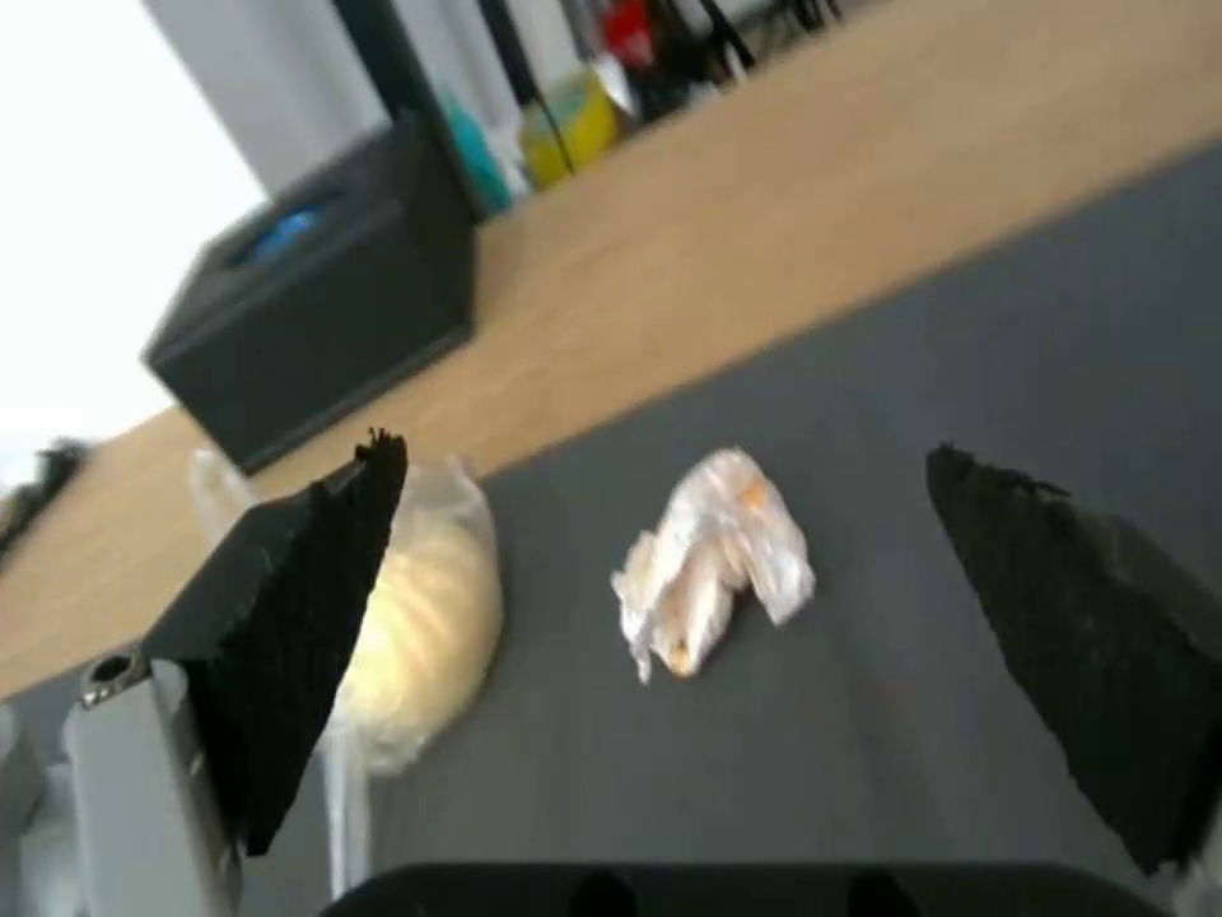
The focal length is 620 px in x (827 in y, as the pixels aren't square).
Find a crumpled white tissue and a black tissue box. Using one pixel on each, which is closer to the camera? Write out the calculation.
Crumpled white tissue: pixel (713, 562), depth ≈ 23.3 cm
Black tissue box: pixel (321, 317), depth ≈ 41.3 cm
Comparison: 23.3 < 41.3
Answer: crumpled white tissue
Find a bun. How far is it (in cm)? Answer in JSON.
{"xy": [419, 624], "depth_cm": 25.2}
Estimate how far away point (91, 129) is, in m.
0.485
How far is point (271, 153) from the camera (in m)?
0.540
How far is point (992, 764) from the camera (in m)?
0.187
